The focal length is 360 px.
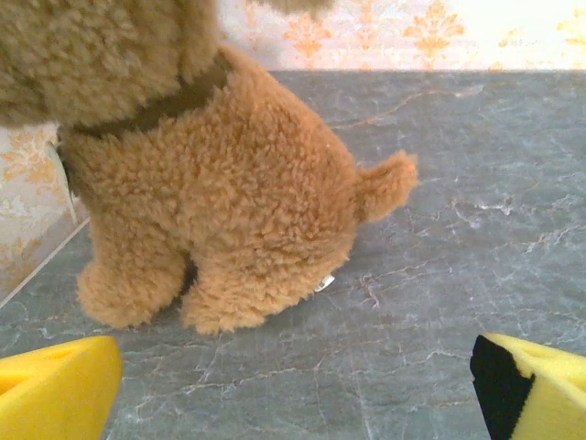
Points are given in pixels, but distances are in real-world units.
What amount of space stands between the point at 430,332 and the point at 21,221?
1.094ft

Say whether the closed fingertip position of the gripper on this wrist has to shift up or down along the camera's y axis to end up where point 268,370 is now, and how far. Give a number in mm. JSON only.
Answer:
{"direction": "down", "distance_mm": 39}

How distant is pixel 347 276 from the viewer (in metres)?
0.213

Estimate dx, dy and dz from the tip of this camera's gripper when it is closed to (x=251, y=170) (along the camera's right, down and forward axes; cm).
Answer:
(-1.7, -5.6, 6.0)

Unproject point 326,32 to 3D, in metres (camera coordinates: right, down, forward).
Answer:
(0.045, -0.223, 0.425)

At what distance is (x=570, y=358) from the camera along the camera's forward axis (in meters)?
0.074

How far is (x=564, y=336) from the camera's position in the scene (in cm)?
16.9

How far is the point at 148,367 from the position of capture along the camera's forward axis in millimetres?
188

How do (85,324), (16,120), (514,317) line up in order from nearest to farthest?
(16,120), (514,317), (85,324)

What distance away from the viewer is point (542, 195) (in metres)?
0.237

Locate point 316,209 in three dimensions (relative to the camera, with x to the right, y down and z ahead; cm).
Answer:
(1.3, -0.5, 17.1)

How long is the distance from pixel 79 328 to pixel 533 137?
0.353m

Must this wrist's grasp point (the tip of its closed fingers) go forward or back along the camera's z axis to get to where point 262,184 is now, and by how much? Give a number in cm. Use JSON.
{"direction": "forward", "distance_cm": 6.4}

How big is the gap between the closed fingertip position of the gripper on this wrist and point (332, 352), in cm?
9.5

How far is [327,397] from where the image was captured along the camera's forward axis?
16.5 cm

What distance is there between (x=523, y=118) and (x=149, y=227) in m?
0.315

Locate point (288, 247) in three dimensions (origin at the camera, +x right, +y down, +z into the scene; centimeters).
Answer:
(0.0, 1.3, 17.0)

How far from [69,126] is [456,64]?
15.83 inches

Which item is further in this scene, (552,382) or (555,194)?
(555,194)

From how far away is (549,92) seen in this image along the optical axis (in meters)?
0.332

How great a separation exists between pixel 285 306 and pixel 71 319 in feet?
0.443

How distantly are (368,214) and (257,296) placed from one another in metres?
0.073

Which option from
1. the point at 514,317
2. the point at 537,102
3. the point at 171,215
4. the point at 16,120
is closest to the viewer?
the point at 16,120

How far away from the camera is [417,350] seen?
0.573 ft

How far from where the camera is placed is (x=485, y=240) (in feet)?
0.713

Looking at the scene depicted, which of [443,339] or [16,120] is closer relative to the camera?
[16,120]

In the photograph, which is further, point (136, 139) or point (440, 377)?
point (440, 377)
